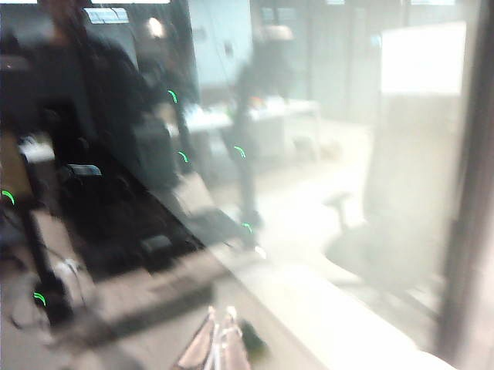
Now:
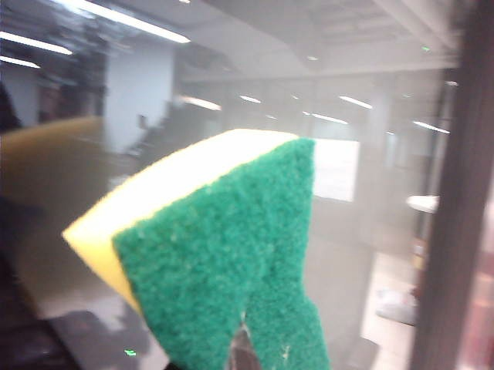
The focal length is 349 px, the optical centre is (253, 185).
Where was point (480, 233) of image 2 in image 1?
out of view
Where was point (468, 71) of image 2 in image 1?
out of view
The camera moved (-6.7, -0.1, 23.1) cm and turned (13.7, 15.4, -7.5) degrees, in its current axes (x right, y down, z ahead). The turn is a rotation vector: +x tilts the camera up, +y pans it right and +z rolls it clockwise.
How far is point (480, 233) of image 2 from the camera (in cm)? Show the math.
Same point in image 1: out of view, so can't triangulate
Depth by eye ≈ 56.2 cm
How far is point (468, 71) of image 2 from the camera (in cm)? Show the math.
Same point in image 1: out of view, so can't triangulate
Depth by eye ≈ 54.1 cm
